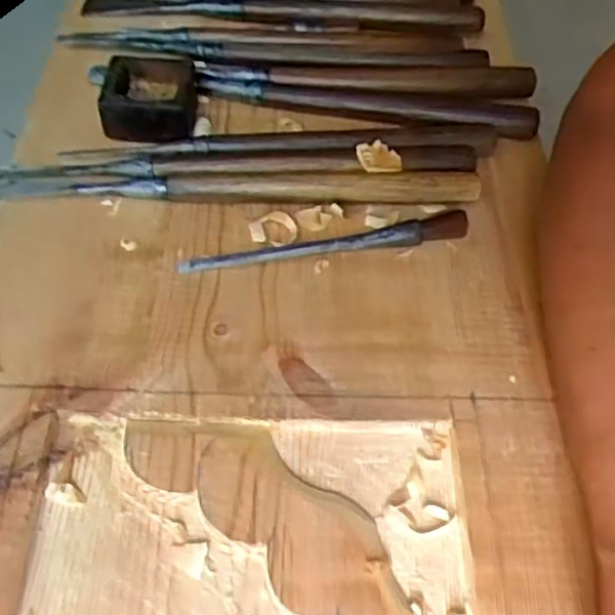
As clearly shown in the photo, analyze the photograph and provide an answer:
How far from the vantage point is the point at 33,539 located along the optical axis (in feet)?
0.866

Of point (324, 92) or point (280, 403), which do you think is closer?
point (280, 403)

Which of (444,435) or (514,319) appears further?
(514,319)

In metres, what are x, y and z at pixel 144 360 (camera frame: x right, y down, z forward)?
(-0.073, 0.024, 0.310)

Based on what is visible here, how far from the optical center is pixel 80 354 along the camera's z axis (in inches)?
12.13

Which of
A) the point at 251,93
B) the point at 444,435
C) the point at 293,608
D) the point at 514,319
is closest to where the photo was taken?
the point at 293,608

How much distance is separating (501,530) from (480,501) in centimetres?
1.3

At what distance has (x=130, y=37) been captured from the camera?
448 millimetres

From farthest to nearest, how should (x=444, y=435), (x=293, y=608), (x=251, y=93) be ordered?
(x=251, y=93) > (x=444, y=435) > (x=293, y=608)

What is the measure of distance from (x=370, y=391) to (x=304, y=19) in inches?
10.85

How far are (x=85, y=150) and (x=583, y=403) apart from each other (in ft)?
0.931

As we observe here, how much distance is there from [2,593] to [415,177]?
262 mm

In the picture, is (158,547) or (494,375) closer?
(158,547)

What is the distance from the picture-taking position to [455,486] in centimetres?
28.7

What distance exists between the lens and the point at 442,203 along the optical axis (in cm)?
36.9

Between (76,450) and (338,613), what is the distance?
125 mm

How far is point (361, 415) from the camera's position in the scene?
300mm

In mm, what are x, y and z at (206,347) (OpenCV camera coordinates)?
(-46, 18, 317)

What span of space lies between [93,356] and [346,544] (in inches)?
5.37

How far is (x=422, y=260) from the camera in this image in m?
0.352

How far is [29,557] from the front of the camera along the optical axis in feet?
0.854

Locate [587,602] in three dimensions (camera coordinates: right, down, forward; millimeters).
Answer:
(103, 108, 257)

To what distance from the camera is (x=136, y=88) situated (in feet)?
1.302
